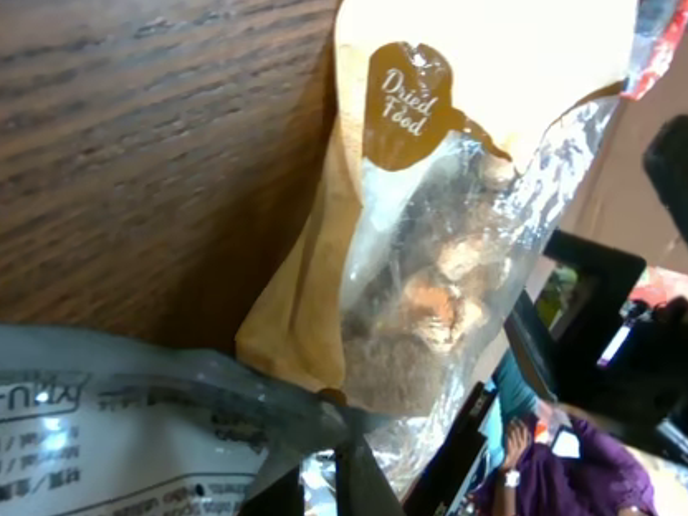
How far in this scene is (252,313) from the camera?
0.309 feet

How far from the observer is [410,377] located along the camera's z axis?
0.366 ft

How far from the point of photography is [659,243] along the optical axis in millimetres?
727

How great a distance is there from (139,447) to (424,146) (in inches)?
2.90

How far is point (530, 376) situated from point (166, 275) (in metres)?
0.186

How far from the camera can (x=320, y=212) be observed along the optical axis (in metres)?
0.097

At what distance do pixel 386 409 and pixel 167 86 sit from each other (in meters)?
0.073

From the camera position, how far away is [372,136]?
0.099 meters

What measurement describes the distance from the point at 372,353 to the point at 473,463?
1.152 feet

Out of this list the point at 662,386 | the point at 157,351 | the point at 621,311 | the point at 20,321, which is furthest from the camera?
the point at 621,311

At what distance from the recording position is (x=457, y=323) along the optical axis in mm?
122

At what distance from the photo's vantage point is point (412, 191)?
110 mm

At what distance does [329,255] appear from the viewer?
9.6 centimetres

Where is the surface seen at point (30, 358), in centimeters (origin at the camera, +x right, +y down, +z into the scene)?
(-3.5, 1.1, 5.8)

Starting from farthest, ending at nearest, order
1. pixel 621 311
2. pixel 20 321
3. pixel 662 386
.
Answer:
pixel 621 311, pixel 662 386, pixel 20 321

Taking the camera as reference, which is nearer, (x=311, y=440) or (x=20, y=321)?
(x=20, y=321)

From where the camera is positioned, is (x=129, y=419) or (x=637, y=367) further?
(x=637, y=367)

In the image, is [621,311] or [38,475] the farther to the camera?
[621,311]

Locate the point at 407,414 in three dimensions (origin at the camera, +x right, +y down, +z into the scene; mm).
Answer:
(13, 32, 110)

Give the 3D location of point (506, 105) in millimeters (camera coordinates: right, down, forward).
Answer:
(36, -34, 121)

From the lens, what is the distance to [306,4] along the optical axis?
78 millimetres

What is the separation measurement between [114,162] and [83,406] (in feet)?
0.098
